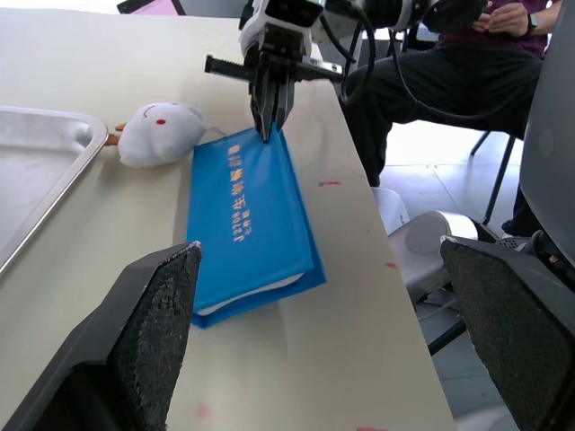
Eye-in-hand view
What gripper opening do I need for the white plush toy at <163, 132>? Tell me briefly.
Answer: About 7.3 centimeters, judging by the image.
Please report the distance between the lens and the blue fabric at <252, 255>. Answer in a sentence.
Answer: It's roughly 19.9 centimeters from the lens.
